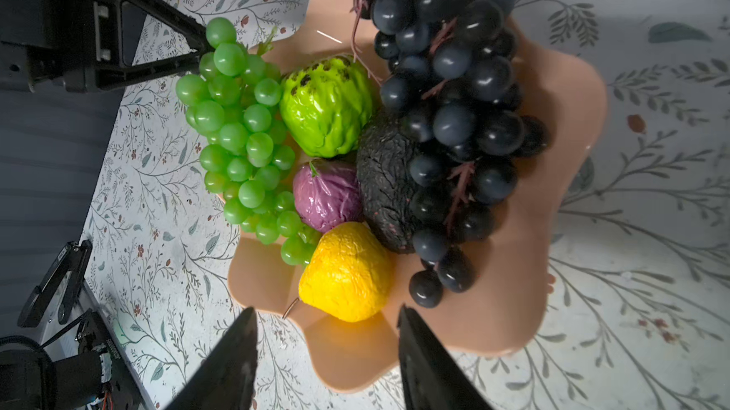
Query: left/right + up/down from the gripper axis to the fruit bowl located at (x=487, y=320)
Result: The gripper should go 0.069 metres right and 0.026 metres down.
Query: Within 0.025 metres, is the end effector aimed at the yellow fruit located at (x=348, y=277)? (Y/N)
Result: N
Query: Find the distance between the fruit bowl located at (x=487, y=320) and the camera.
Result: It's 0.125 metres away.
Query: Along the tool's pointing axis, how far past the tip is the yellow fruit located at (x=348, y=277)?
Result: Around 0.052 metres forward.
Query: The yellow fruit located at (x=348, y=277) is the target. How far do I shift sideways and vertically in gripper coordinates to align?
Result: Shift 0.009 metres right and 0.035 metres down.
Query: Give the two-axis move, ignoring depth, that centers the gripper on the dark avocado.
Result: Translate 0.032 metres right and 0.021 metres up.
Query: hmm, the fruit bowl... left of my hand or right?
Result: Right, I think.
